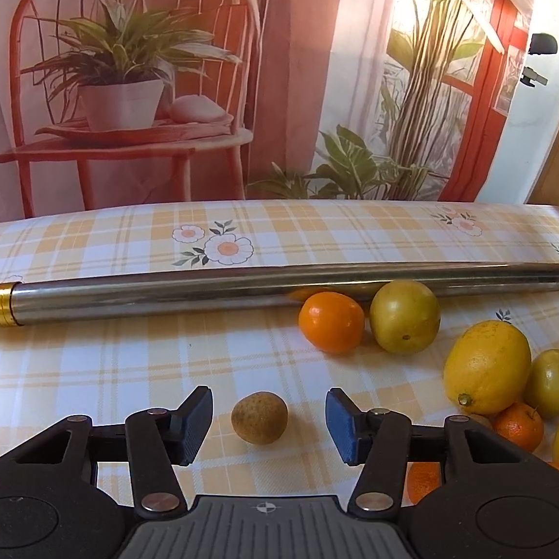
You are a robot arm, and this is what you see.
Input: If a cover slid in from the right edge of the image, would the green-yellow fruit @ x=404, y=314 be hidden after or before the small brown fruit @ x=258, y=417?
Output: Before
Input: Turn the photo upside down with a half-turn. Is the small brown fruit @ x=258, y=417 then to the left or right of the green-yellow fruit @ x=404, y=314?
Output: Right
